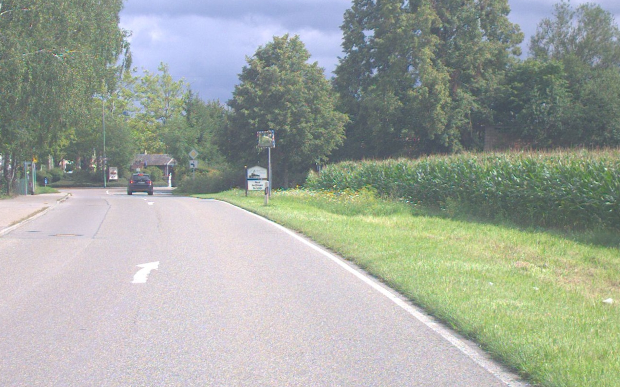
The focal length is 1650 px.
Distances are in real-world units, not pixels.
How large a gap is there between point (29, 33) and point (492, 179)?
74.3 ft

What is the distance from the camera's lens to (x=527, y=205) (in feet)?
152

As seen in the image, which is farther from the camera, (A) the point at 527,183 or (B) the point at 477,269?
(A) the point at 527,183

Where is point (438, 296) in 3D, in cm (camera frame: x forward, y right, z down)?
(1887, 147, 117)

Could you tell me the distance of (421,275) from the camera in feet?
74.6

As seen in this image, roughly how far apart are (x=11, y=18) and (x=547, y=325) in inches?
2092

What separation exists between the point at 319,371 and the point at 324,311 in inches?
211

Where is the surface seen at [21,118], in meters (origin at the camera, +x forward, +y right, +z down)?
(68.26, -11.99, -3.11)

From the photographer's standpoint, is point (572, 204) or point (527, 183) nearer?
point (572, 204)

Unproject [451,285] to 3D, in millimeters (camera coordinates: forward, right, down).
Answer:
(20929, 1792, 1163)

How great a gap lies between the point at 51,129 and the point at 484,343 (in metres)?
66.3

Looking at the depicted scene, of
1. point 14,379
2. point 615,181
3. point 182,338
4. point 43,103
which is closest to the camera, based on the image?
point 14,379

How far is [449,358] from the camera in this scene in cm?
1375

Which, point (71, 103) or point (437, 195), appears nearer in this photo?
point (437, 195)

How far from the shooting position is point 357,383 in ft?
39.4

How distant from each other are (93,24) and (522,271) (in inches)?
1888

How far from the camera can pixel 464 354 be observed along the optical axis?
46.4 ft

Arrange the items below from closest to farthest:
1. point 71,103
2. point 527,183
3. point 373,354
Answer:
point 373,354 → point 527,183 → point 71,103

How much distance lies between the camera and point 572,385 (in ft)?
36.6

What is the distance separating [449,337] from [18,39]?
51.8m

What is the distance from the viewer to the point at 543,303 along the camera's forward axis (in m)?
18.4

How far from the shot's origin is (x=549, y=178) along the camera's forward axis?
43.8 meters

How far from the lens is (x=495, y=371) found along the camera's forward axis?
12.8 metres
